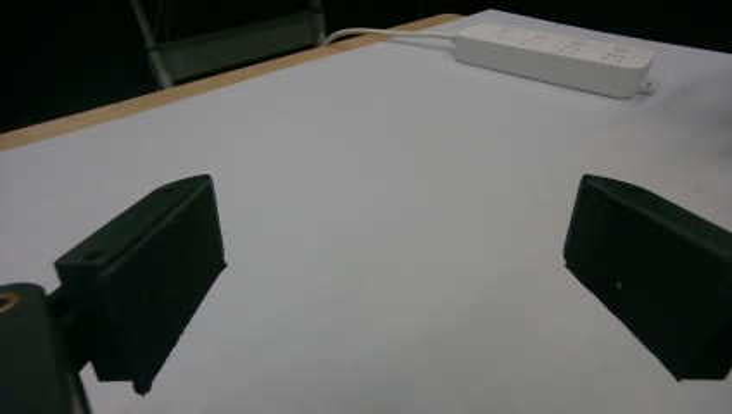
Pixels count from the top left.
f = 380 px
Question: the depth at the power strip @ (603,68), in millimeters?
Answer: 369

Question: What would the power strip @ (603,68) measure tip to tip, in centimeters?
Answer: 20.1

